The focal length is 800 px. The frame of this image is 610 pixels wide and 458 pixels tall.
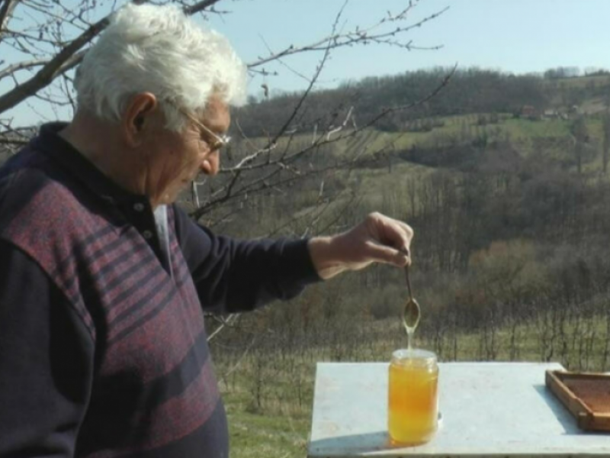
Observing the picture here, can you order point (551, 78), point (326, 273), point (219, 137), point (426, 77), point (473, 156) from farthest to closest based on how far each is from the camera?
1. point (551, 78)
2. point (473, 156)
3. point (426, 77)
4. point (326, 273)
5. point (219, 137)

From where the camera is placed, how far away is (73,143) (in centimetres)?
149

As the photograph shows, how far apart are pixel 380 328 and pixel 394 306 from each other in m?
2.83

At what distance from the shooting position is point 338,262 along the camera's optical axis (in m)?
2.30

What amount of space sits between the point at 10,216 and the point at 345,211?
9.77 ft

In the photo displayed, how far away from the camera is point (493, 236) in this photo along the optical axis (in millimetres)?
43088

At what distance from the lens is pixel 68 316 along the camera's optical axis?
4.17ft

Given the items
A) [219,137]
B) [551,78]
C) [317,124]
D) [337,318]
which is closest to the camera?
[219,137]

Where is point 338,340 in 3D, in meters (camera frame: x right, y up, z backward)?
(0.93, -3.14, -22.33)

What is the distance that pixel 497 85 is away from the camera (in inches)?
1126

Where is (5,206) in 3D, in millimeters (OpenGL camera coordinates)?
(-481, 36, -1287)

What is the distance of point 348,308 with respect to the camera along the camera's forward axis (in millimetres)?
28119

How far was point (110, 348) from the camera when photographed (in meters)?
1.35

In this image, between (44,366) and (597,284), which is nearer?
(44,366)

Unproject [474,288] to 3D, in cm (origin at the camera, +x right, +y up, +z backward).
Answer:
(745, -260, -3485)

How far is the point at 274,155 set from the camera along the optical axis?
3.73m

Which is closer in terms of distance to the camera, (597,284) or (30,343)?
(30,343)

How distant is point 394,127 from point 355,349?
16887 mm

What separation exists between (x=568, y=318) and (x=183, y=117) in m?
23.6

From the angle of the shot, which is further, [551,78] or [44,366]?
[551,78]

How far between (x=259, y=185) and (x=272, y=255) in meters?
1.29

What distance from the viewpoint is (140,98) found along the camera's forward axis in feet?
4.75

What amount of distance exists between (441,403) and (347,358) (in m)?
17.4
